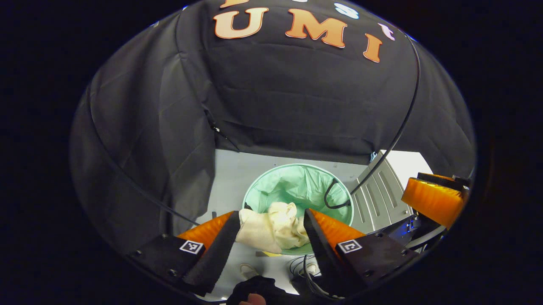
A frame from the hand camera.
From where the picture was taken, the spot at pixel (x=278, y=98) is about 70.1 centimeters away.
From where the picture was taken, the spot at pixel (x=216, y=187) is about 92.1 centimeters away.
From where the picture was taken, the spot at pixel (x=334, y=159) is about 97.5 centimeters away.
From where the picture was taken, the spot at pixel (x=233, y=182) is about 94.4 centimeters away.
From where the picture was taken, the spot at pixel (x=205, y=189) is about 85.6 centimeters away.
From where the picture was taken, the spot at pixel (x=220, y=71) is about 59.6 centimeters away.
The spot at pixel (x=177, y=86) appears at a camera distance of 53.2 centimeters.
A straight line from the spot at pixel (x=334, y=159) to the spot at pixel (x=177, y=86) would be 121.1 centimeters long.
